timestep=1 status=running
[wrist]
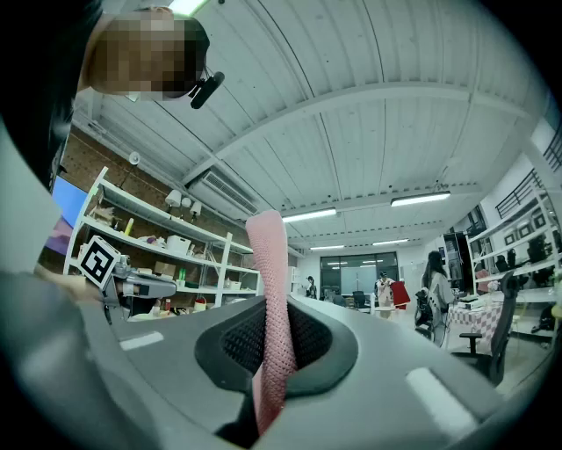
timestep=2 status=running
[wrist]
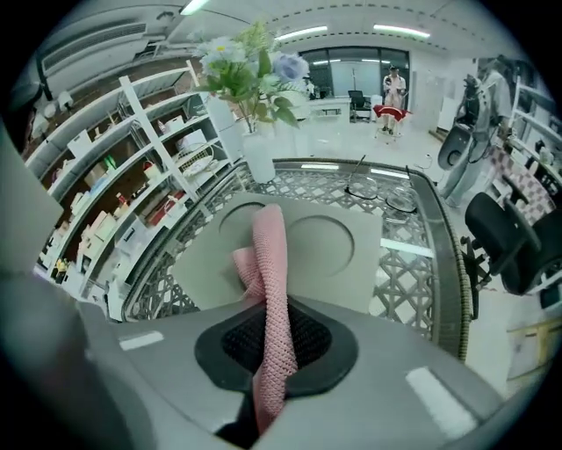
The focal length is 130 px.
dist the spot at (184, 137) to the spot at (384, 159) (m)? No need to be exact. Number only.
2.9

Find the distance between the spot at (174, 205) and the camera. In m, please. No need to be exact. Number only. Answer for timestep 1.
1.6

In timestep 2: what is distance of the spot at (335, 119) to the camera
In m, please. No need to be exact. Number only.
1.0

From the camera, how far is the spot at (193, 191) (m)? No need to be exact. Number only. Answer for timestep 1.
2.1

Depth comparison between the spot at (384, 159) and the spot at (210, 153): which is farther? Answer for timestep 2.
spot at (210, 153)

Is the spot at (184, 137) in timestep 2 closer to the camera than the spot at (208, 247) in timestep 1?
yes

